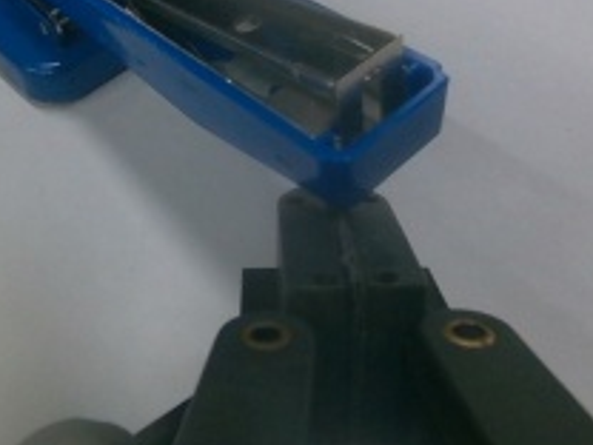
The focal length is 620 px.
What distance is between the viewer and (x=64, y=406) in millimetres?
113

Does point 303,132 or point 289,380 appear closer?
point 289,380

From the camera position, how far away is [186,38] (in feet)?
0.316

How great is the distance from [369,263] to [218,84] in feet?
0.109

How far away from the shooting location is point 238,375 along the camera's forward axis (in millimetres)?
65

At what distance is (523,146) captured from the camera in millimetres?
144

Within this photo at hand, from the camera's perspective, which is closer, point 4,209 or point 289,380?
point 289,380

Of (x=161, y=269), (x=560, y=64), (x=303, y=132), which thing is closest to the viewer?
(x=303, y=132)

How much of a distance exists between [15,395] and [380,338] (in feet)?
0.244

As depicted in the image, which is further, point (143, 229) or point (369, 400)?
point (143, 229)

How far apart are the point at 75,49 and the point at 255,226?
2.40 inches

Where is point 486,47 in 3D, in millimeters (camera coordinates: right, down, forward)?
(49, -45, 160)

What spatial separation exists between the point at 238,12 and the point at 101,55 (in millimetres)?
64

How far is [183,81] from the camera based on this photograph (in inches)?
3.68

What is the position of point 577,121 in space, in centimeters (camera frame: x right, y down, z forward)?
(6.7, -2.4, 14.8)

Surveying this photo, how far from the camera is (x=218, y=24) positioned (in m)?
0.094

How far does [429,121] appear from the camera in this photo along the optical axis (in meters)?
0.093

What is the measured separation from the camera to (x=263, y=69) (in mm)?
91

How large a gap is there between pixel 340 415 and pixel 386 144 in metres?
0.037

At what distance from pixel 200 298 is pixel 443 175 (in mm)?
60

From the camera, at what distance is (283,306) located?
8.0 centimetres

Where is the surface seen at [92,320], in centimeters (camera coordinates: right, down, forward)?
(-4.0, 1.9, 12.2)

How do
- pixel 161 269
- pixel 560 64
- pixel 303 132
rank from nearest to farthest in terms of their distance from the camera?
pixel 303 132
pixel 161 269
pixel 560 64
